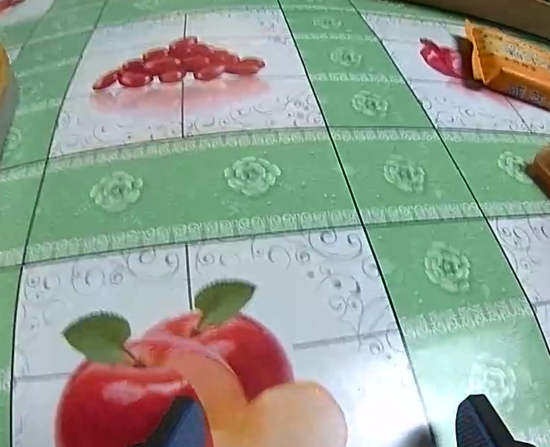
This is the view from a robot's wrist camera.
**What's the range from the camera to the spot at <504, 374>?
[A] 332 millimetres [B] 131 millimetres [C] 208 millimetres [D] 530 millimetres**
[B] 131 millimetres

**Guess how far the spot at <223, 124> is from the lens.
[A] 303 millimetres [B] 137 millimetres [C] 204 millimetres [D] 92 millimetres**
[C] 204 millimetres

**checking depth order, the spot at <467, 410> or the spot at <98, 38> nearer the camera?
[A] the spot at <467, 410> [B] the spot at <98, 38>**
[A] the spot at <467, 410>

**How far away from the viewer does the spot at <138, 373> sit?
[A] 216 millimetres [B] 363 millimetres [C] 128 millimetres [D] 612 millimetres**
[C] 128 millimetres

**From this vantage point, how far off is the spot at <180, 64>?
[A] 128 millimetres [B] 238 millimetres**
[B] 238 millimetres

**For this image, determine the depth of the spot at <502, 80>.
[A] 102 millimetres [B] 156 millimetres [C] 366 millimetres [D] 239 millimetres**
[D] 239 millimetres

